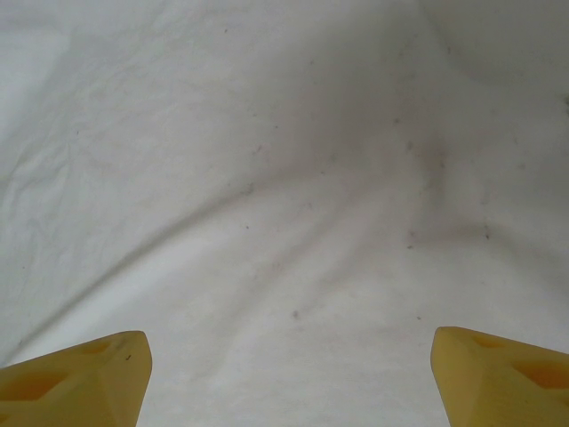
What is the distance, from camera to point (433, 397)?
0.152m

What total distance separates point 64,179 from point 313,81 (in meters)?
0.229

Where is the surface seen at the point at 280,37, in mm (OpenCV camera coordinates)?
(-4, -100, 198)

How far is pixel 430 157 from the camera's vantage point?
15.7cm

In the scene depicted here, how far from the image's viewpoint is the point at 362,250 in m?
0.170

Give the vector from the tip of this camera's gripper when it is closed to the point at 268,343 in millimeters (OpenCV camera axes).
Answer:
(-12, 36, 98)

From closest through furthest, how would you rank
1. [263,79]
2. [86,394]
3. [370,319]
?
[86,394]
[370,319]
[263,79]

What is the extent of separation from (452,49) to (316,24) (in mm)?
72

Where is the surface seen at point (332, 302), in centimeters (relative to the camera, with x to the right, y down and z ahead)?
(2.3, 4.5, 17.5)

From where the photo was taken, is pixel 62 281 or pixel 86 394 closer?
pixel 86 394

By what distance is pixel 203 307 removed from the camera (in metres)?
0.214

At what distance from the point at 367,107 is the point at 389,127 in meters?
0.016

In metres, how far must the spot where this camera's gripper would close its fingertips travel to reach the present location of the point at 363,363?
0.090

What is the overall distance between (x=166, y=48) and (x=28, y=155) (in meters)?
0.184

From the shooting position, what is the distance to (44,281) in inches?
11.64

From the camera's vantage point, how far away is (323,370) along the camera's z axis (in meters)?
0.176

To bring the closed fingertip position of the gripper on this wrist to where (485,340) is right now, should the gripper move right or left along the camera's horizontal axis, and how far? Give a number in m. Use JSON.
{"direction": "right", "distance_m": 0.046}

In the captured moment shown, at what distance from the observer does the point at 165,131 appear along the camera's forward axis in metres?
0.236

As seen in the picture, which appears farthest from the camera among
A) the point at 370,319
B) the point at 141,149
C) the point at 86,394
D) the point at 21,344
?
the point at 21,344

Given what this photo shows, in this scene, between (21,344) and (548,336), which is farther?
(21,344)

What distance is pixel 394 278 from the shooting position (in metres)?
0.162

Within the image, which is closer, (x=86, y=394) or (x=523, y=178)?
(x=86, y=394)

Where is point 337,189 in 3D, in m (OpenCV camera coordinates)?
(0.026, -0.012, 0.177)

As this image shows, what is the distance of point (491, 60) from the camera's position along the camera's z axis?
5.81 inches

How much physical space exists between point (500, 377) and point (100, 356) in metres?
0.082

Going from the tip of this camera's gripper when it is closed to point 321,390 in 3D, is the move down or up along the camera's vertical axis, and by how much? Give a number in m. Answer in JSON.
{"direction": "down", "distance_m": 0.054}

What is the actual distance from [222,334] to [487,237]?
0.493ft
